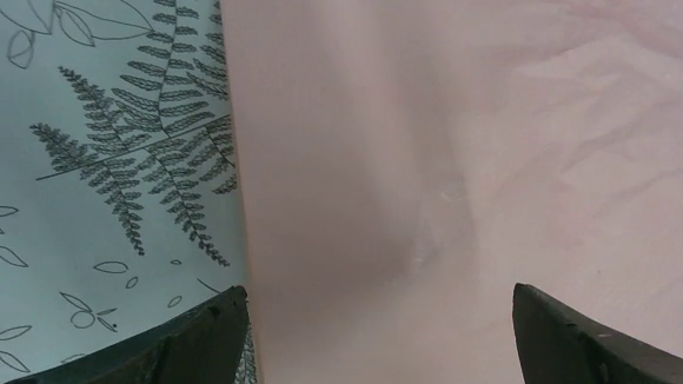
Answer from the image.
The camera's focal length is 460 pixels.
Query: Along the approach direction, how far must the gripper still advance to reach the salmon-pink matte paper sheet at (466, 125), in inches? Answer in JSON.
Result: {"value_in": 2.8}
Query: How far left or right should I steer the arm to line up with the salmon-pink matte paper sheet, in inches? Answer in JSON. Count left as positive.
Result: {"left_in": -1.4}
